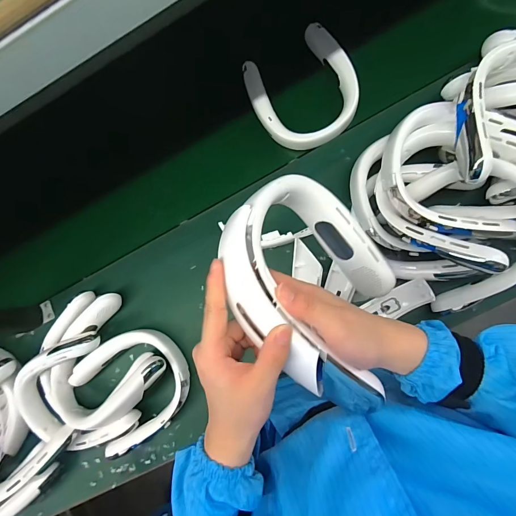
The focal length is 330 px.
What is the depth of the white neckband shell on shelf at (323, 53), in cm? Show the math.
Endpoints: (250, 61), (303, 150)
Real size ≈ 19.1 cm
Size in the image = √((303 - 250)² + (150 - 61)²) = 104 px
Depth = focal length · real size / size in the image = 330 · 19.1 / 104 = 60.6 cm
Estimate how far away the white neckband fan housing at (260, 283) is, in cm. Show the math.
Endpoints: (241, 205), (384, 395)
Real size ≈ 23.3 cm
Size in the image = √((384 - 241)² + (395 - 205)²) = 238 px
Depth = focal length · real size / size in the image = 330 · 23.3 / 238 = 32.3 cm
